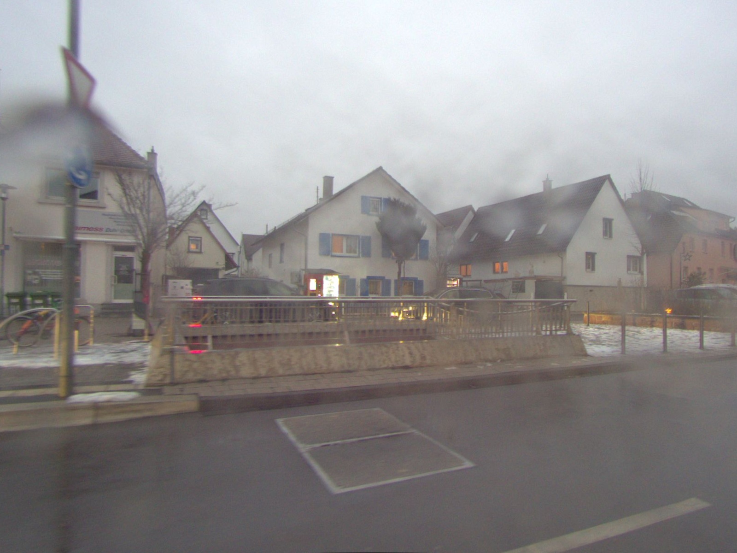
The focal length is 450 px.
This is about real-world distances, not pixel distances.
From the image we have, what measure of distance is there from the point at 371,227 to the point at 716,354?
60.0 ft

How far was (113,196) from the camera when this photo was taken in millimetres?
19642

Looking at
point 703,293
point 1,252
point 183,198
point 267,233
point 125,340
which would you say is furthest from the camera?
point 267,233

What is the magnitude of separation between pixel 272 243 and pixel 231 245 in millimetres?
22227

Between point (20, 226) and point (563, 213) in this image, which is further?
point (563, 213)

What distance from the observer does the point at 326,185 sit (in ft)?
98.4

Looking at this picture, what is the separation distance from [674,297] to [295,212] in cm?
1743

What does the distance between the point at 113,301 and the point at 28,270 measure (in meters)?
3.31

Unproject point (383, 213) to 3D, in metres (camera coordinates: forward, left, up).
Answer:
(23.95, -0.79, 3.19)

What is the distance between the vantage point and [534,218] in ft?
115

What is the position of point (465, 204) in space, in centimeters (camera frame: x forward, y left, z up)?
(4453, -952, 680)

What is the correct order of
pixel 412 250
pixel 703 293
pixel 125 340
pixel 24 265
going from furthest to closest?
1. pixel 412 250
2. pixel 24 265
3. pixel 703 293
4. pixel 125 340

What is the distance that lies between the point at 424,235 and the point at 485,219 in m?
16.7

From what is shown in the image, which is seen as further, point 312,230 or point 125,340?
point 312,230

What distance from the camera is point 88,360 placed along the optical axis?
726 centimetres

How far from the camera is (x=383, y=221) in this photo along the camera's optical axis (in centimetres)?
2394

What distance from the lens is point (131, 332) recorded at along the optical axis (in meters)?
12.0

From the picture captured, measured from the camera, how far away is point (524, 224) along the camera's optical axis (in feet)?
118

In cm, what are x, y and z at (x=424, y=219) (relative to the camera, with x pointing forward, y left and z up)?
(2699, -332, 326)

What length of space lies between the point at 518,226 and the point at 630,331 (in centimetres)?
2323

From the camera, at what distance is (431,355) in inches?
290

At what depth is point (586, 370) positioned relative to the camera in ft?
25.4
